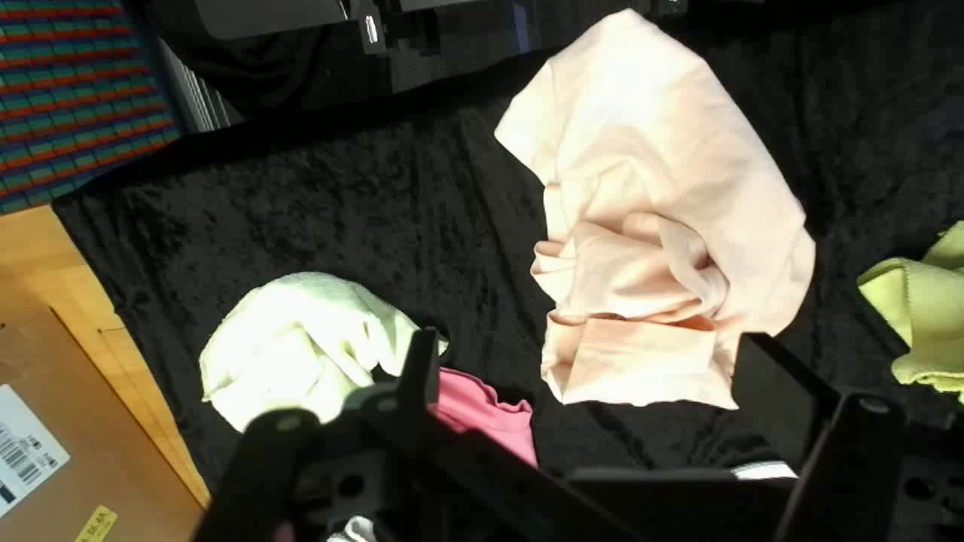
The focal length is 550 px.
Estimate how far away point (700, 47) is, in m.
0.348
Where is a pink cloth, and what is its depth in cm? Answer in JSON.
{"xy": [674, 264], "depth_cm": 32.6}
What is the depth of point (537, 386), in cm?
50.0
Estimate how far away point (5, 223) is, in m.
0.581
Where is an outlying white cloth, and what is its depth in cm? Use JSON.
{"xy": [309, 332], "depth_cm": 48.5}
